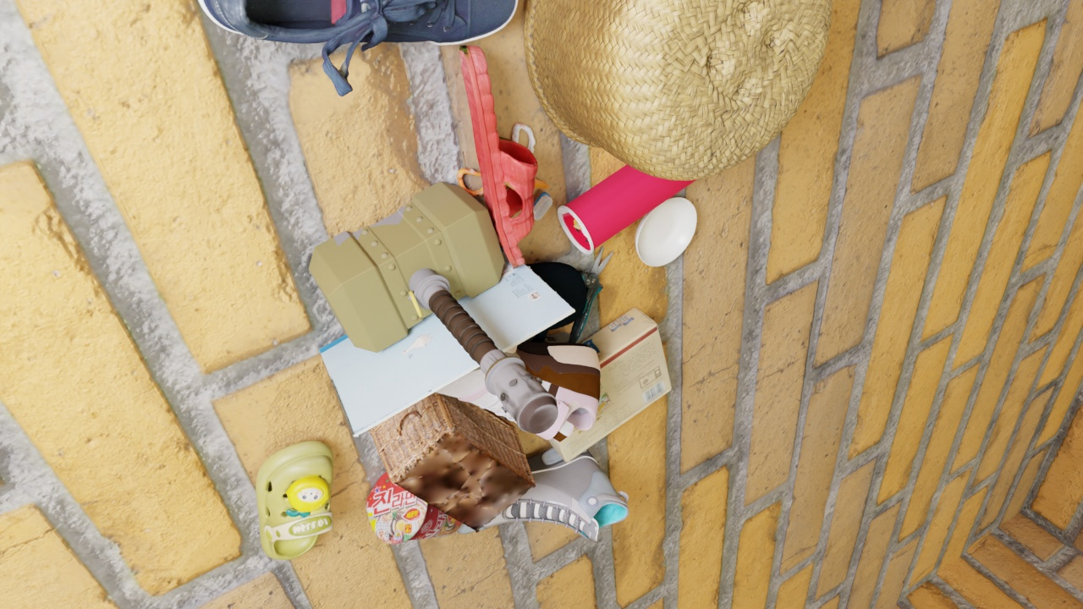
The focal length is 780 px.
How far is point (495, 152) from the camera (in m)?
0.794
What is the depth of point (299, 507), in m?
0.910
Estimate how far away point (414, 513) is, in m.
1.012
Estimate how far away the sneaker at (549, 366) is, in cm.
95.2
